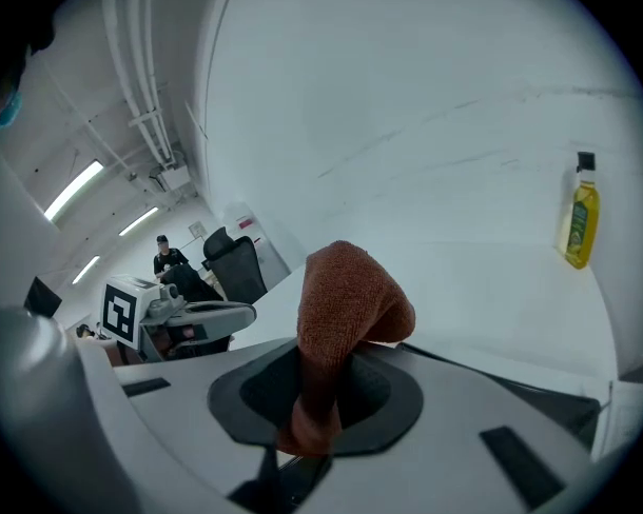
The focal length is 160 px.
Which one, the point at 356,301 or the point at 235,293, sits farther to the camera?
the point at 235,293

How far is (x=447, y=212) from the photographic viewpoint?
337 millimetres

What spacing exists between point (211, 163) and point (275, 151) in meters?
1.609

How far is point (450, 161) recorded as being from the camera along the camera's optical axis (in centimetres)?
26.7

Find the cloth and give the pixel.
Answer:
(344, 308)

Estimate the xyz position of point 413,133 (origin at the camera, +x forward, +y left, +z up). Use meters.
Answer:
(0.286, -0.215, 0.288)

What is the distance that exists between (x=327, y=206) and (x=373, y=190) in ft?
0.790

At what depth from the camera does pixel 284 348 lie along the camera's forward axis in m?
0.082

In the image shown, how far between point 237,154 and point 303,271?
1.010 m

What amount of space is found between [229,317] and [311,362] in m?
0.135

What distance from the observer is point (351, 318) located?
82 mm

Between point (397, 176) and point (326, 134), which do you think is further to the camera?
point (326, 134)

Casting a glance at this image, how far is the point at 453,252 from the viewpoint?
1.110 ft

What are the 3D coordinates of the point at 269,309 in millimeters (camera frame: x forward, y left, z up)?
(535, 186, -186)

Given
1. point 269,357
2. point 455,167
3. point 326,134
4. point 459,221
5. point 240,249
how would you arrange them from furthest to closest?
point 240,249
point 326,134
point 459,221
point 455,167
point 269,357

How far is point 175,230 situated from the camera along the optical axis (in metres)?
3.458

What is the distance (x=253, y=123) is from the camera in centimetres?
64.5

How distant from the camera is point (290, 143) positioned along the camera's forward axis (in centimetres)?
57.7
